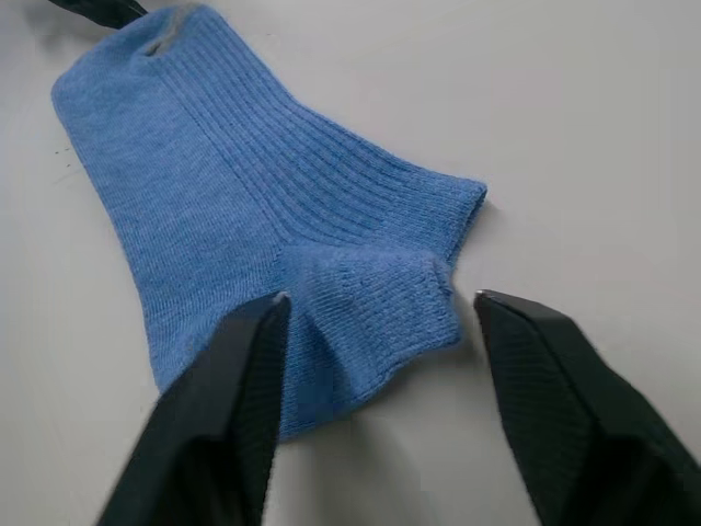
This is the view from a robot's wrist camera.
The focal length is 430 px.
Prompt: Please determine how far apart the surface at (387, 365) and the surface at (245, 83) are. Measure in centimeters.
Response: 11.6

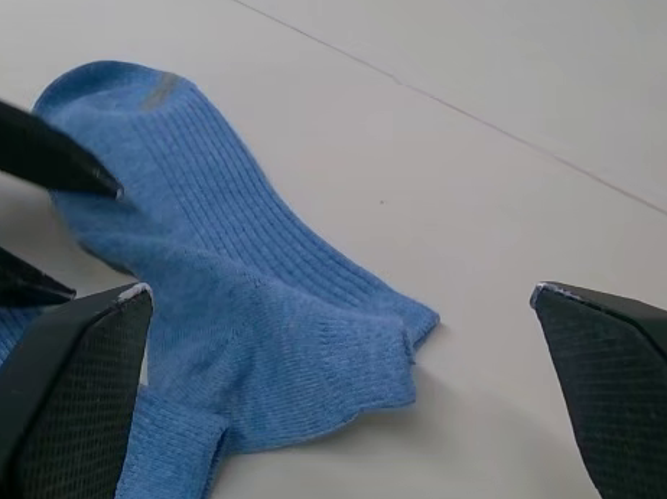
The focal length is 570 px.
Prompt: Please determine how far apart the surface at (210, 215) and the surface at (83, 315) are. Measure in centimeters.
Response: 13.7

